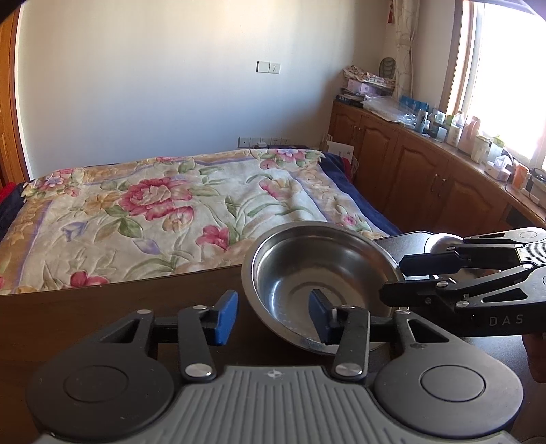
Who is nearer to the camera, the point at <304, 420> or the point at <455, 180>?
I'd say the point at <304, 420>.
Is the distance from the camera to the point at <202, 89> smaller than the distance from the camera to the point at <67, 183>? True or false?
False
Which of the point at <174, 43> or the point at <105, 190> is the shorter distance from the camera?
the point at <105, 190>
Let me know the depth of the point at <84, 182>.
The depth is 80.5 centimeters.
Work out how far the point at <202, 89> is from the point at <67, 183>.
The distance is about 112.2 centimeters.
